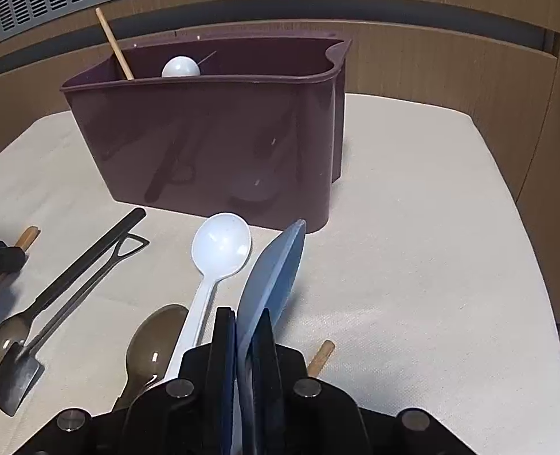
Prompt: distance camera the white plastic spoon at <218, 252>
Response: Somewhere near 18.3 cm.

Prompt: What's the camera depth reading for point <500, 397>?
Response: The depth is 13.6 cm.

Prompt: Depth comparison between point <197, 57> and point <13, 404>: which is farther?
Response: Point <197, 57> is the farther one.

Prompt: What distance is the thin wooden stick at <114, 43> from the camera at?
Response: Somewhere near 23.6 cm.

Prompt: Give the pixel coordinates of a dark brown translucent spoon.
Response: <153, 344>

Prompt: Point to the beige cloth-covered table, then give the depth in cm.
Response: <429, 275>, 19.4 cm

